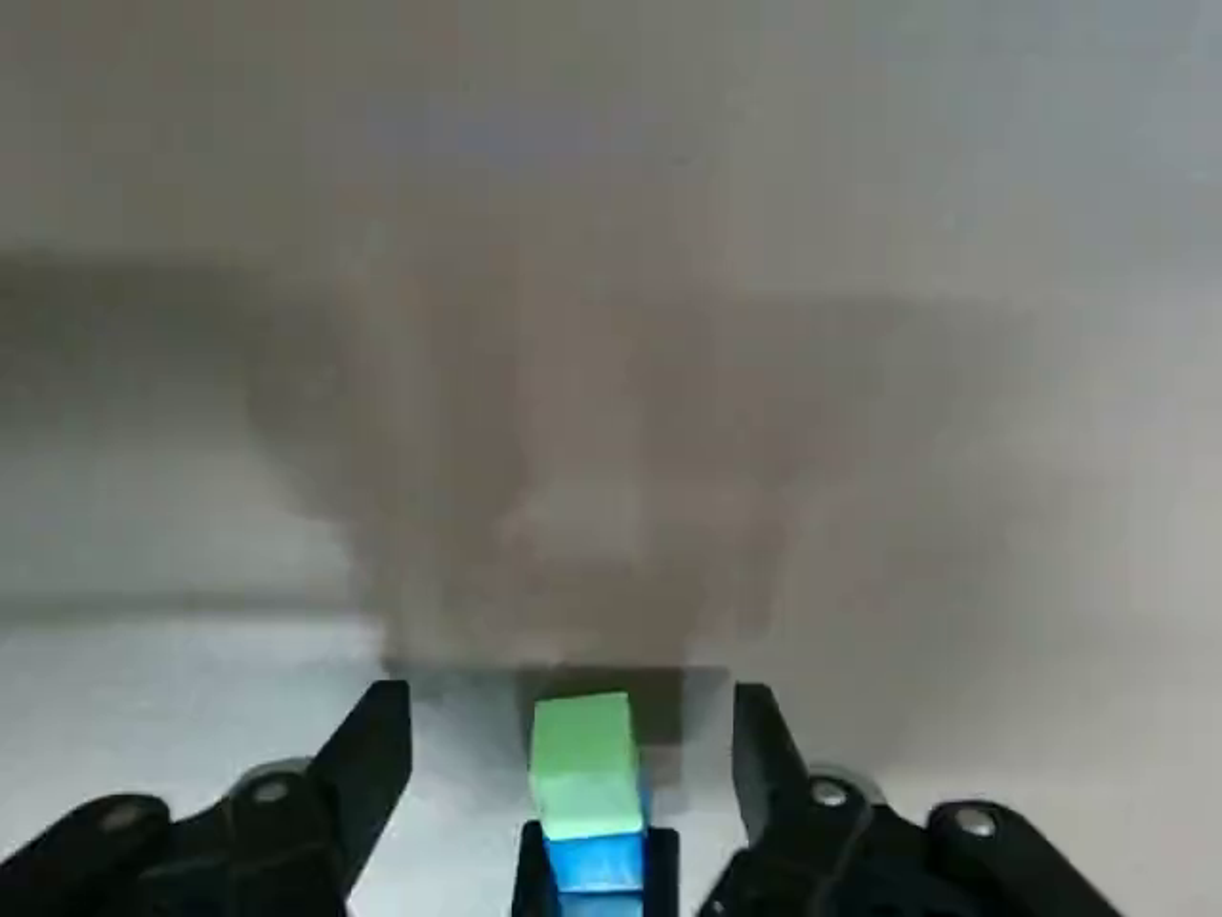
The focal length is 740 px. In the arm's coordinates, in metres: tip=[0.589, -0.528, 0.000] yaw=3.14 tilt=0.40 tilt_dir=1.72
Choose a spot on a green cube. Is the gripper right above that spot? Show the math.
Green cube: pixel (583, 751)
Spot straight below the gripper: (575, 709)
Offset right in the picture ≈ 0.001 m
Offset up in the picture ≈ 0.014 m, ignoring height (the point only appears below the landing spot because of the viewpoint)
Picture right, in the arm's axes = (cos(yaw), sin(yaw)) = (cos(3.14), sin(3.14)) = (-1.000, 0.002)
Picture up, in the arm's axes = (-sin(yaw), cos(yaw)) = (-0.002, -1.000)
Move = offset right * picture right + offset up * picture up = 0.001 * (-1.000, 0.002) + 0.014 * (-0.002, -1.000) = (-0.001, -0.014) m
Target = tip + move = (0.589, -0.528) + (-0.001, -0.014) = (0.588, -0.542) m
Distance to move = sqrt((-0.001)^2 + (-0.014)^2) = 0.014 m
Lined up (within 0.02 m)? 0.014 < 0.02, so yes
